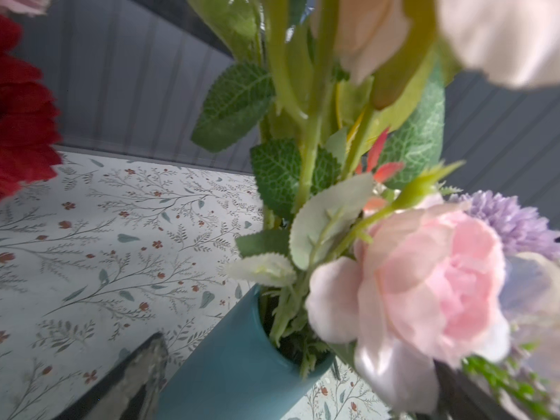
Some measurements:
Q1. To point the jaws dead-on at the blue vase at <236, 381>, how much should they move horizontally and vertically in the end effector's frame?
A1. It's 0.028 meters left and 0.072 meters down.

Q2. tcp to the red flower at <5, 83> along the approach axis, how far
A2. 0.065 meters or so.

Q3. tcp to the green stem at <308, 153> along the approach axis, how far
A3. 0.018 meters or so.

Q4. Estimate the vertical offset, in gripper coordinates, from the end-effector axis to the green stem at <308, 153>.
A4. It's 0.068 meters up in the gripper's frame.

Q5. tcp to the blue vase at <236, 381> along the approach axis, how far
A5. 0.028 meters or so.

